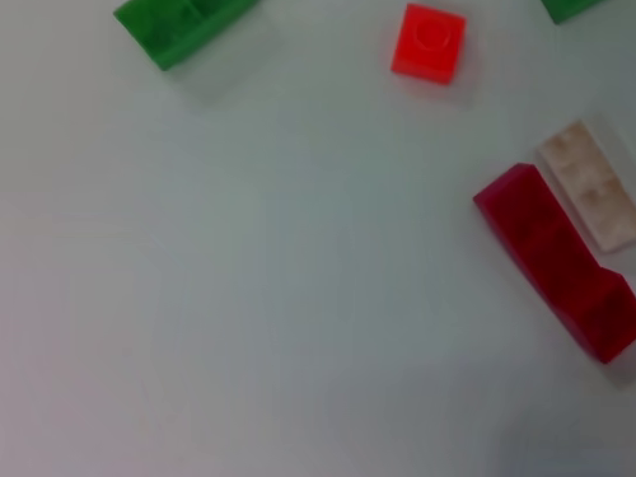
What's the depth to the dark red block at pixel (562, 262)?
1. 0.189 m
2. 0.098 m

1

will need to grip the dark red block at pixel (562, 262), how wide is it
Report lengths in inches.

0.6 in

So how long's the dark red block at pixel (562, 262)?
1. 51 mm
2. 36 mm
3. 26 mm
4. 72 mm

1

